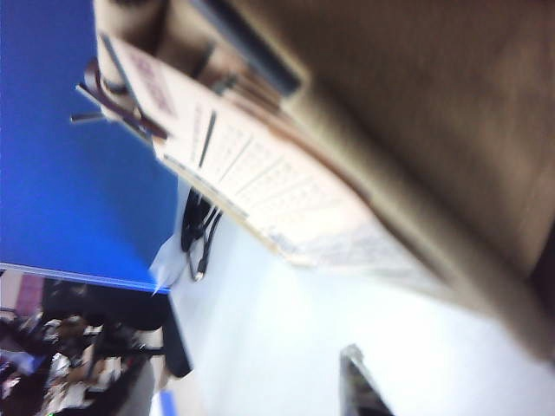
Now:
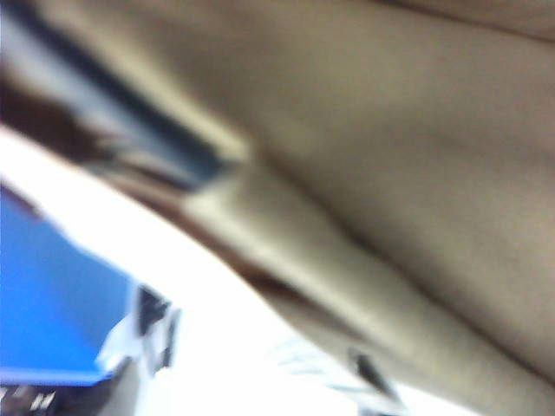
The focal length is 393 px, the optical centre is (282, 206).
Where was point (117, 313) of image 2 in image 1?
[166, 231]
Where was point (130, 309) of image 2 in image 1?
[176, 229]
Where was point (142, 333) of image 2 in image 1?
[185, 249]
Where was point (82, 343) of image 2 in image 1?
[138, 255]
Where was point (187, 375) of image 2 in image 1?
[218, 274]
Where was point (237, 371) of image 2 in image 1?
[253, 265]
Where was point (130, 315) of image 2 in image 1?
[176, 233]
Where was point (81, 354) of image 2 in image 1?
[137, 264]
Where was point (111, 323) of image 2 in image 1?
[160, 242]
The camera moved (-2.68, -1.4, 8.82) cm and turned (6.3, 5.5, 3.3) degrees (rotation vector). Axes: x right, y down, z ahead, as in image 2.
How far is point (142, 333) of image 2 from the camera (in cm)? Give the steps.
Same point in image 1: (185, 249)
Lens distortion: small
With the camera's turn undone = (185, 249) rotated by (-6.3, -5.5, -3.3) degrees = (146, 302)
Disparity in y = 302 − 333 = -31 px
Pixels from centre = 302 − 206 = 96 px
Depth = (focal length × move down − pixels from centre × move ahead) / disparity = (393 × (-1.4) − 96 × 8.82) / (-31) = (-550.2 − 846.72) / (-31) = -1396.92 / (-31) = 45.1 cm
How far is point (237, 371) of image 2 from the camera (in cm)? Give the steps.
Same point in image 1: (253, 265)
Lens distortion: small
With the camera's turn undone = (253, 265) rotated by (-6.3, -5.5, -3.3) degrees = (218, 314)
Disparity in y = 314 − 371 = -57 px
Pixels from centre = 314 − 206 = 108 px
Depth = (focal length × move down − pixels from centre × move ahead) / disparity = (393 × (-1.4) − 108 × 8.82) / (-57) = (-550.2 − 952.56) / (-57) = -1502.76 / (-57) = 26.4 cm
